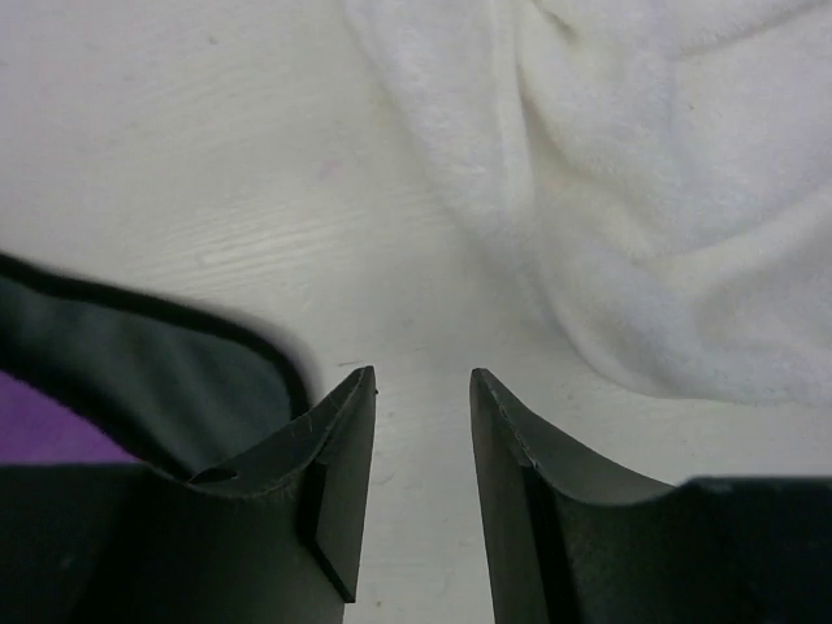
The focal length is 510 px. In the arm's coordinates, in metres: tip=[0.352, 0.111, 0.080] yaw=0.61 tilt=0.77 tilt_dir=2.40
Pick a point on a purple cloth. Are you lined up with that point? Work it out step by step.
Purple cloth: at (42, 432)
Where the gripper would land if lowered vertically: (458, 340)
Offset right in the picture ≈ -0.210 m
Offset up in the picture ≈ -0.053 m
Picture right, in the arm's axes = (cos(yaw), sin(yaw)) = (cos(0.61), sin(0.61)) = (0.820, 0.573)
Picture up, in the arm's axes = (-sin(yaw), cos(yaw)) = (-0.573, 0.820)
Move = offset right × picture right + offset up × picture up = -0.210 × (0.820, 0.573) + (-0.053) × (-0.573, 0.820) = (-0.142, -0.164) m
New position = tip + move = (0.352, 0.111) + (-0.142, -0.164) = (0.210, -0.053) m
Length of the move = √((-0.142)² + (-0.164)²) = 0.217 m
Lined up (within 0.02 m)? 0.217 ≥ 0.02, so no
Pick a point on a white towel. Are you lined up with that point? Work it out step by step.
White towel: at (631, 148)
Where the gripper would land if lowered vertically: (458, 340)
Offset right in the picture ≈ 0.066 m
Offset up in the picture ≈ 0.076 m
Picture right, in the arm's axes = (cos(yaw), sin(yaw)) = (cos(0.61), sin(0.61)) = (0.820, 0.573)
Picture up, in the arm's axes = (-sin(yaw), cos(yaw)) = (-0.573, 0.820)
Move = offset right × picture right + offset up × picture up = 0.066 × (0.820, 0.573) + 0.076 × (-0.573, 0.820) = (0.011, 0.100) m
New position = tip + move = (0.352, 0.111) + (0.011, 0.100) = (0.363, 0.211) m
Length of the move = √(0.011² + 0.100²) = 0.101 m
Lined up (within 0.02 m)? 0.101 ≥ 0.02, so no
